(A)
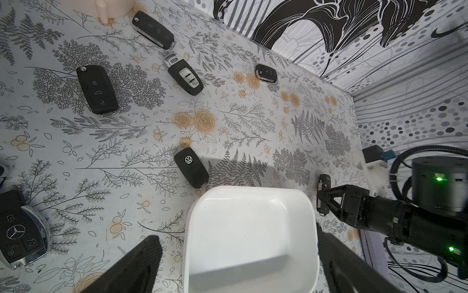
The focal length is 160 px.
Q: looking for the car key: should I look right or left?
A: Left
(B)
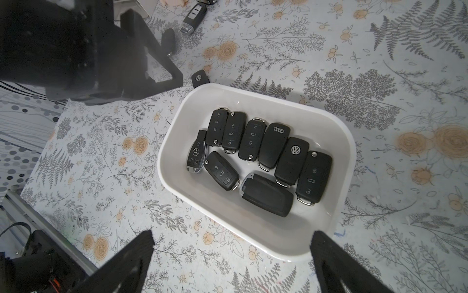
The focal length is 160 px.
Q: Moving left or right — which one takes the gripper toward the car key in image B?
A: Right
